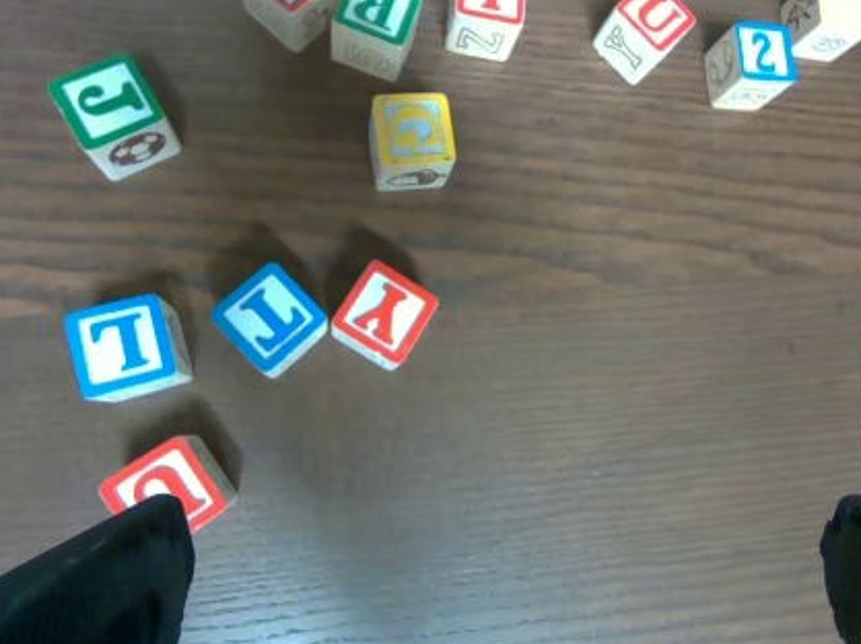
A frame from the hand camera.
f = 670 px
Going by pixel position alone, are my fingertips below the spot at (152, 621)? no
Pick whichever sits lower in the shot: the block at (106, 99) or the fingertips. the fingertips
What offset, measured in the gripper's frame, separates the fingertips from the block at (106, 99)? 5.6 inches left / 1.2 inches up / 6.9 inches forward
